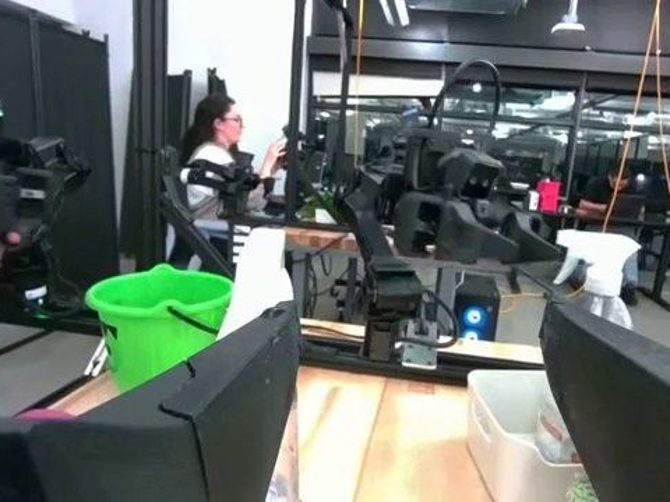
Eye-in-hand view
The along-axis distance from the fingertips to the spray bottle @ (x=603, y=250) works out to 30.5 centimeters.
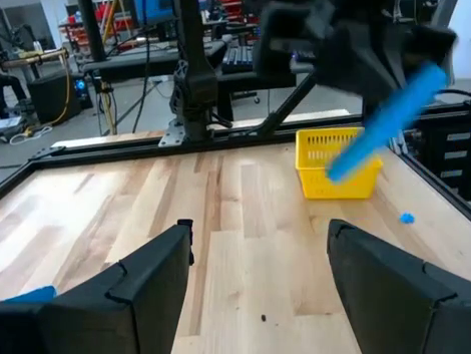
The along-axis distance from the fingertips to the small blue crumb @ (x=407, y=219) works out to 26.5 centimeters.
